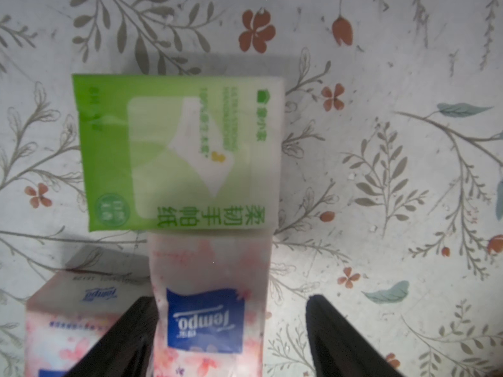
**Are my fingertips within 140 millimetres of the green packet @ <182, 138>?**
yep

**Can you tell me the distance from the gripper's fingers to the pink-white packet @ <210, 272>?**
My estimate: 23 millimetres.

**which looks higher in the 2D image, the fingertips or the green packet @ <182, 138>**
In the 2D image, the green packet @ <182, 138> appears higher than the fingertips.

